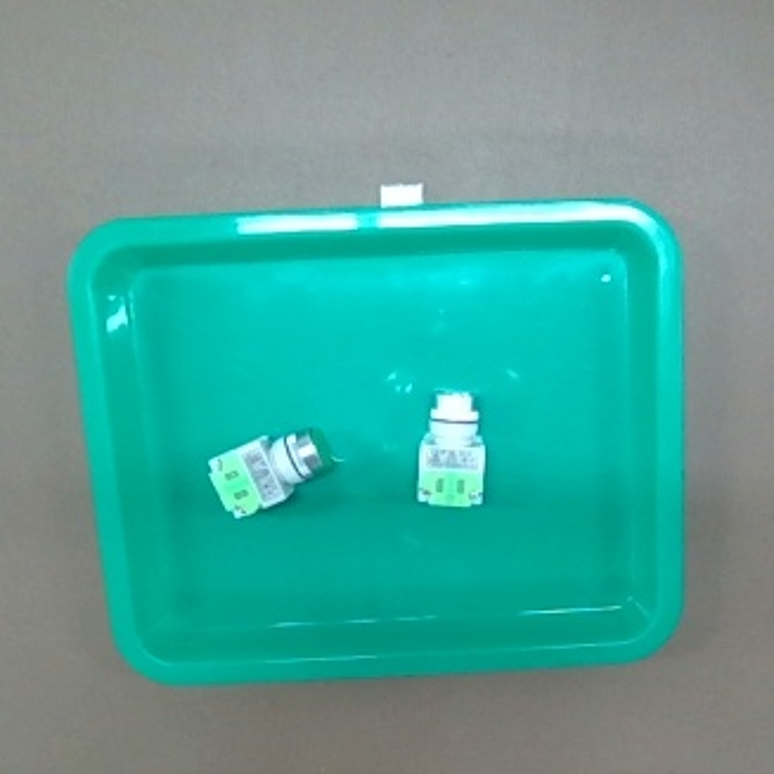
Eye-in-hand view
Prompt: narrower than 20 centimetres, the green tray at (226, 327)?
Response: No.

